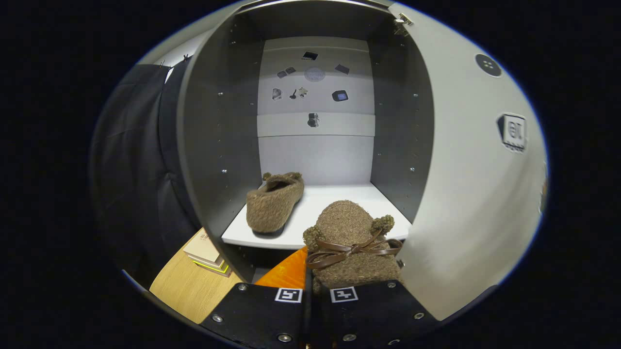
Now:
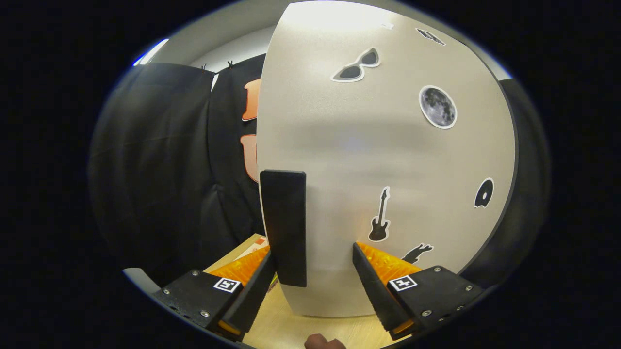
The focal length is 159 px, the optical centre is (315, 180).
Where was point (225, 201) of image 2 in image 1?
[179, 191]
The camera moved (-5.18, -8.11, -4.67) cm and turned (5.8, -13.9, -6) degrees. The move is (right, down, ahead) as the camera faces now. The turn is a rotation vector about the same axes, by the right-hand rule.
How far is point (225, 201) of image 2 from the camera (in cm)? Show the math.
Match in image 1: (179, 191)
Lens distortion: too large to triangulate
Estimated depth ≈ 89.9 cm
